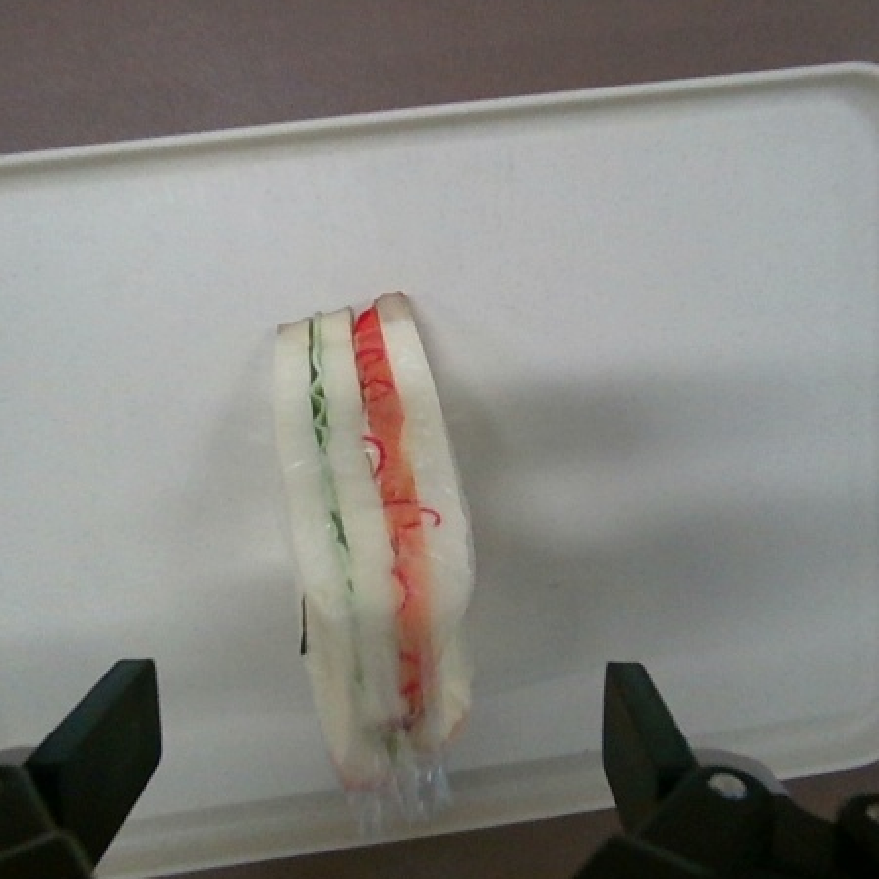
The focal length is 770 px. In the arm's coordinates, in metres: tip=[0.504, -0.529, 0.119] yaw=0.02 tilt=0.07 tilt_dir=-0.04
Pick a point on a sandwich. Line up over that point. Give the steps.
Sandwich: at (376, 557)
Spot straight below the gripper: (387, 593)
Offset right in the image ~ -0.003 m
Offset up in the image ~ 0.010 m
Image right, in the arm's axes = (cos(yaw), sin(yaw)) = (cos(0.02), sin(0.02)) = (1.000, 0.020)
Image up, in the arm's axes = (-sin(yaw), cos(yaw)) = (-0.020, 1.000)
Move = offset right * image right + offset up * image up = -0.003 * (1.000, 0.020) + 0.010 * (-0.020, 1.000) = (-0.003, 0.010) m
Goal = tip + move = (0.504, -0.529) + (-0.003, 0.010) = (0.501, -0.519) m
Distance to move = sqrt((-0.003)**2 + 0.010**2) = 0.010 m
Lined up to begin with (within 0.02 m)? 0.010 < 0.02, so yes
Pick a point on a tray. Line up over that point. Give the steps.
Tray: at (712, 341)
Spot straight below the gripper: (387, 593)
Offset right in the image ~ 0.120 m
Offset up in the image ~ 0.063 m
Image right, in the arm's axes = (cos(yaw), sin(yaw)) = (cos(0.02), sin(0.02)) = (1.000, 0.020)
Image up, in the arm's axes = (-sin(yaw), cos(yaw)) = (-0.020, 1.000)
Move = offset right * image right + offset up * image up = 0.120 * (1.000, 0.020) + 0.063 * (-0.020, 1.000) = (0.119, 0.065) m
Goal = tip + move = (0.504, -0.529) + (0.119, 0.065) = (0.623, -0.464) m
Distance to move = sqrt(0.119**2 + 0.065**2) = 0.136 m
Lined up to begin with (within 0.02 m)? 0.136 >= 0.02, so no
